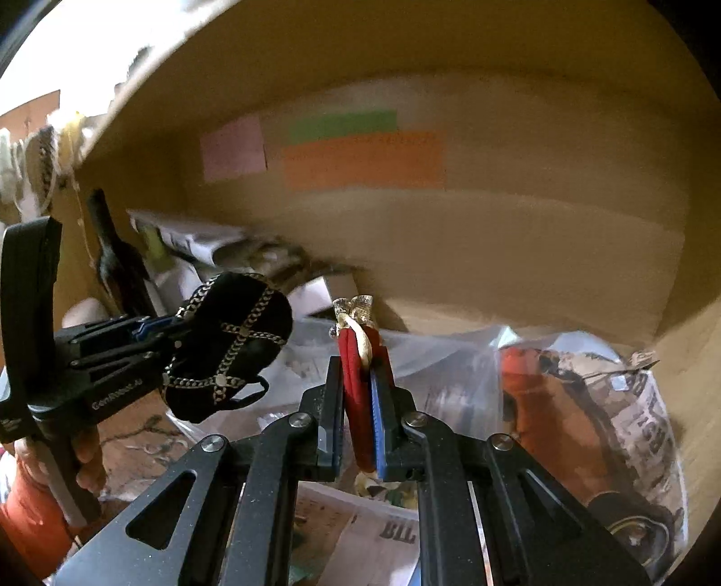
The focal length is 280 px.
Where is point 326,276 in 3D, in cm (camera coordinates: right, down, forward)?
(-3.0, -2.5, 31.4)

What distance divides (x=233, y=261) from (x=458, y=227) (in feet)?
0.878

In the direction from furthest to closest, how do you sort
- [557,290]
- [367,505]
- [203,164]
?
[203,164] > [557,290] > [367,505]

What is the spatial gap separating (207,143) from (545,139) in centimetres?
46.3

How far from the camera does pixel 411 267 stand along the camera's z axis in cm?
32.6

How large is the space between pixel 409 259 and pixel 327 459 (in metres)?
0.280

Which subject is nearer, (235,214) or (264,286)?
(264,286)

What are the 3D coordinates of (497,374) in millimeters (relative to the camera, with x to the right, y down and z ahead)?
(117, 62, 198)

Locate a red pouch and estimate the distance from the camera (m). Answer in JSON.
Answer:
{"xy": [354, 387], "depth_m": 0.098}

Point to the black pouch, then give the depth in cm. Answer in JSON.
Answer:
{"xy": [230, 342], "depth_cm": 17.7}

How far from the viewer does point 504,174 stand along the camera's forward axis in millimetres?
224

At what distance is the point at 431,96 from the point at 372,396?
0.891ft

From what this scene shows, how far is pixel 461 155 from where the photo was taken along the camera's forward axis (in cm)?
23.4

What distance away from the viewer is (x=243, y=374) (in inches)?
6.54

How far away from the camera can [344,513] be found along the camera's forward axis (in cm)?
17.5

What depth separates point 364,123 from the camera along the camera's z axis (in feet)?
0.847

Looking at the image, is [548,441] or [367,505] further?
[548,441]

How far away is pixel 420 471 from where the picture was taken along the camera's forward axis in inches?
2.50

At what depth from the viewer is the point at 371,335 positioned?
0.118 m
